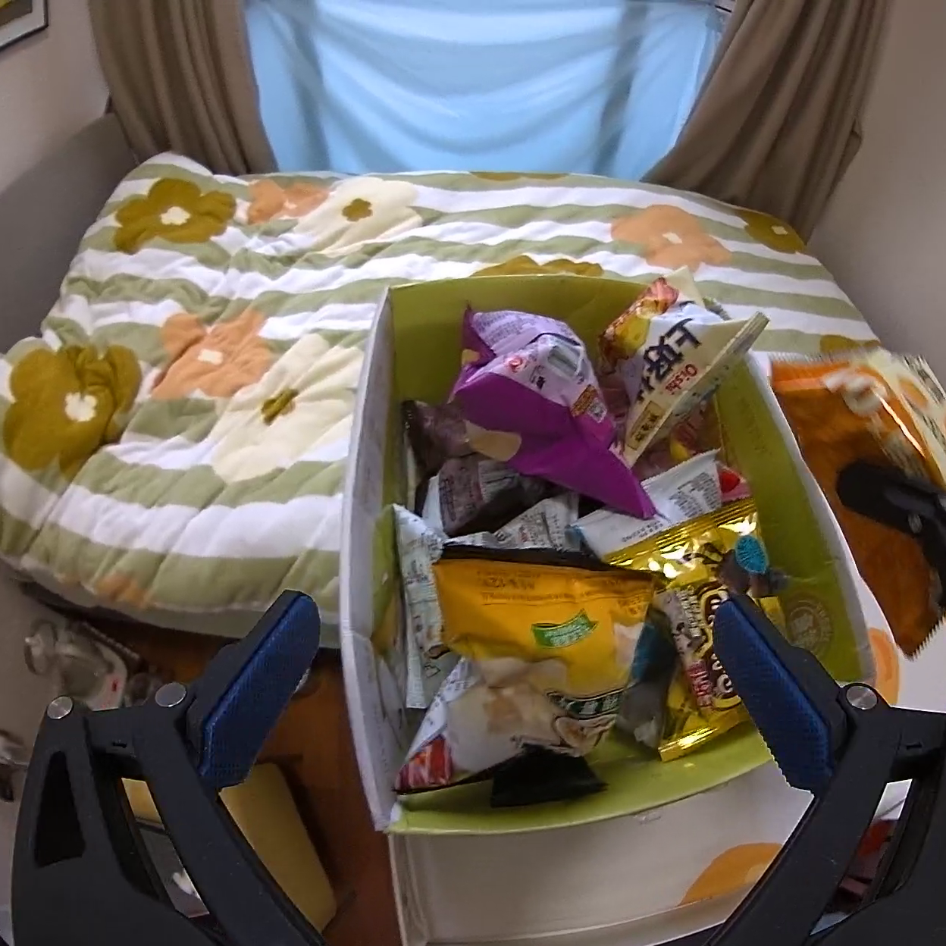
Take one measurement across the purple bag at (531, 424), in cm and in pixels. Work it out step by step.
Physical size ≈ 7.1 cm
Endpoints: (475, 449), (601, 395)
Size in pixels = sqrt((601 - 475)^2 + (449 - 395)^2) = 137 px
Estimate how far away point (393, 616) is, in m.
0.227
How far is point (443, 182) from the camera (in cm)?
93.1
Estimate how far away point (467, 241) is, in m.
0.857
